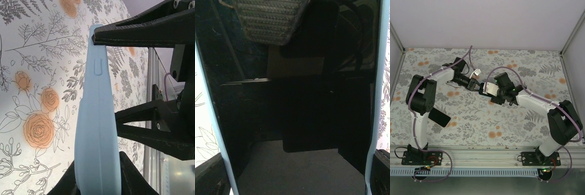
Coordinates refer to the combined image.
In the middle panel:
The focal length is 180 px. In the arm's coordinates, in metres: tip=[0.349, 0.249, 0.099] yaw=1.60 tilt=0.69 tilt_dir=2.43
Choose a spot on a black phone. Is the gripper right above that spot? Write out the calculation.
Black phone: pixel (296, 101)
Going straight down, the gripper lands at: (298, 159)
Error right in the picture ≈ -0.006 m
Error up in the picture ≈ 0.032 m
Picture right, in the arm's axes = (cos(yaw), sin(yaw)) = (cos(1.60), sin(1.60)) = (-0.029, 1.000)
Picture up, in the arm's axes = (-sin(yaw), cos(yaw)) = (-1.000, -0.029)
Move = error right * picture right + error up * picture up = -0.006 * (-0.029, 1.000) + 0.032 * (-1.000, -0.029) = (-0.032, -0.007) m
Target = tip + move = (0.349, 0.249) + (-0.032, -0.007) = (0.317, 0.242) m
Distance to move = sqrt((-0.032)^2 + (-0.007)^2) = 0.033 m
Lined up (within 0.02 m)? 0.033 >= 0.02, so no
